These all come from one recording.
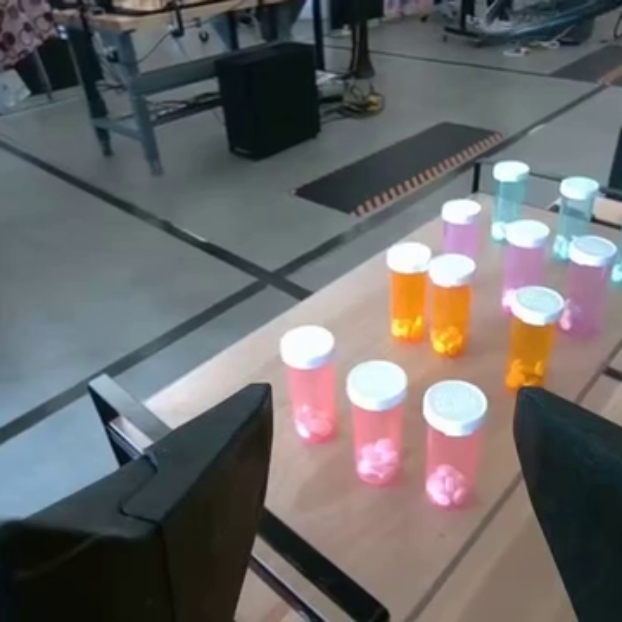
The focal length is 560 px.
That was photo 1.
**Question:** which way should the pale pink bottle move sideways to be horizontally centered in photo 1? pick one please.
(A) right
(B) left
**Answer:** B

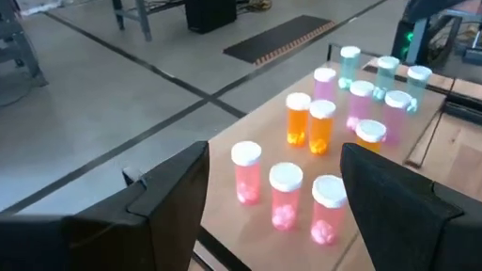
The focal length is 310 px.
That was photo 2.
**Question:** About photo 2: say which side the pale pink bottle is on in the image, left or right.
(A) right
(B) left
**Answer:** A

